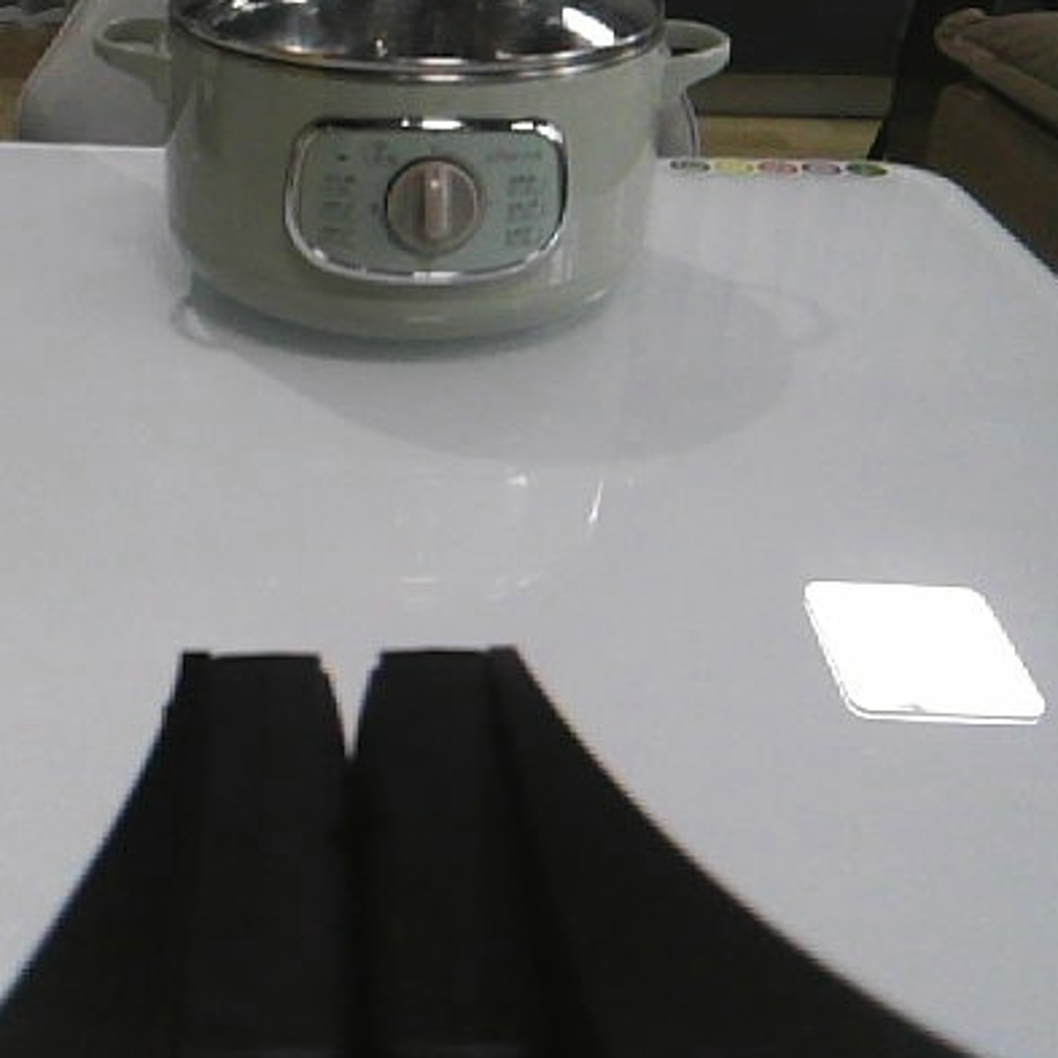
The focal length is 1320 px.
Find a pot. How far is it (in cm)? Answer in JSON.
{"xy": [413, 111], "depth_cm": 55.5}
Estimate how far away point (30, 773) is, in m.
0.394
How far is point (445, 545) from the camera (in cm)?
49.1
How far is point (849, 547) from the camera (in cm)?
49.8
